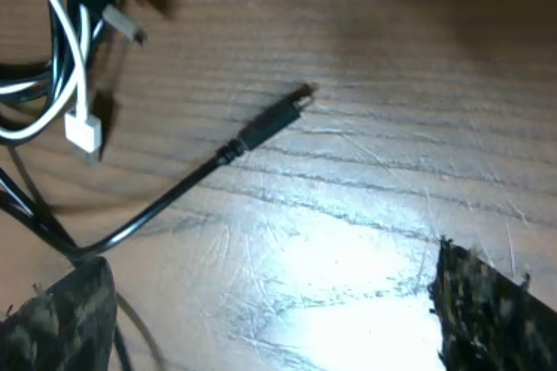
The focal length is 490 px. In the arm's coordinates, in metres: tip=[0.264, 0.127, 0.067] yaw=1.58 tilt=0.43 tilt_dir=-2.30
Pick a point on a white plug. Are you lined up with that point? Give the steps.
White plug: at (82, 130)
Going straight down, the gripper lands at: (336, 201)
Error right in the image ≈ -0.101 m
Error up in the image ≈ 0.021 m
Image right, in the arm's axes = (cos(yaw), sin(yaw)) = (cos(1.58), sin(1.58)) = (-0.009, 1.000)
Image up, in the arm's axes = (-sin(yaw), cos(yaw)) = (-1.000, -0.009)
Move = error right · image right + error up · image up = -0.101 · (-0.009, 1.000) + 0.021 · (-1.000, -0.009) = (-0.020, -0.101) m
Goal = tip + move = (0.264, 0.127) + (-0.020, -0.101) = (0.244, 0.026) m
Length of the move = √((-0.020)² + (-0.101)²) = 0.103 m
Lined up (within 0.02 m)? 0.103 ≥ 0.02, so no
